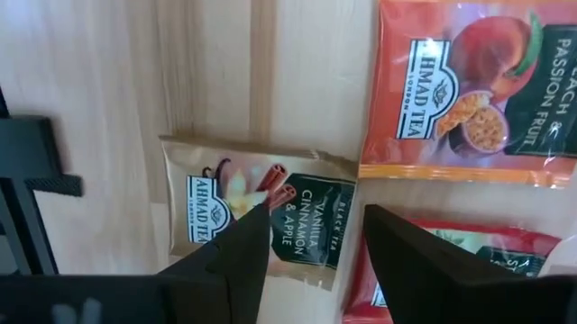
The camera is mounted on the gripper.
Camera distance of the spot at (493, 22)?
0.087 m.
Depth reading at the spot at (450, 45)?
0.090 m.
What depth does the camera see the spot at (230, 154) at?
0.110 m.
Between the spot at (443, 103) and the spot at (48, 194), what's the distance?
0.159 m.
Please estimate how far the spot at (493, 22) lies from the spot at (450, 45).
0.013 m.
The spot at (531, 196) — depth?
0.110 m.
